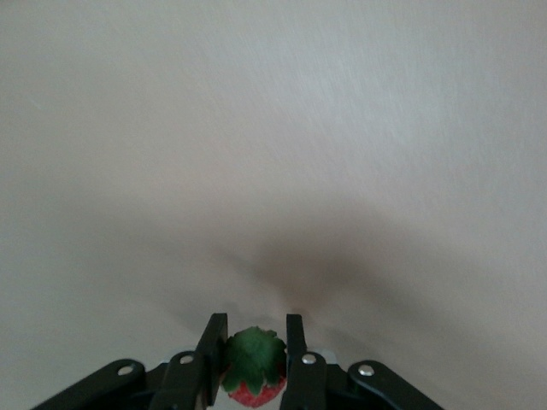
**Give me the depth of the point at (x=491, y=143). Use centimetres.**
about 14.6 cm

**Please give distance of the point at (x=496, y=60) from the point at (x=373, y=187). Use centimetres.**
about 7.4 cm

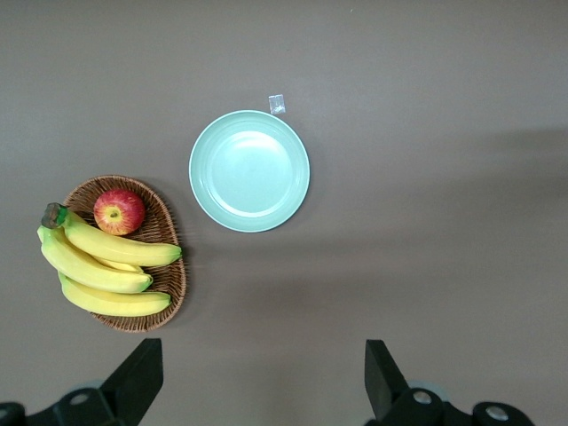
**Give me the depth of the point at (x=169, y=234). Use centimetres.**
about 58.6 cm

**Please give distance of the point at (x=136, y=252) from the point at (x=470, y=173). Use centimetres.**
about 56.1 cm

